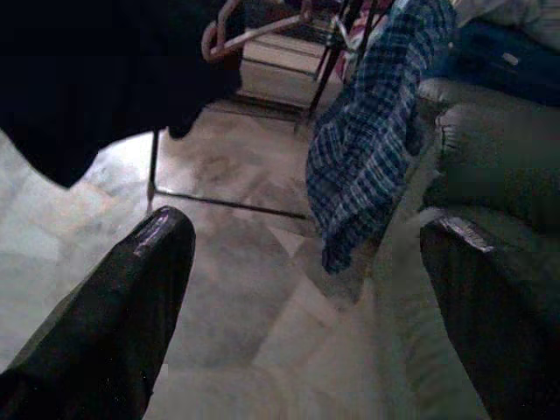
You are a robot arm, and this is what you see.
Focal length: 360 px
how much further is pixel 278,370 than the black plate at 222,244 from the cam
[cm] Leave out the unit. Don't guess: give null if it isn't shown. null
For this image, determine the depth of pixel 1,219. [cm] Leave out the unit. 89.0
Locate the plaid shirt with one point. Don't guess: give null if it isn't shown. 376,148
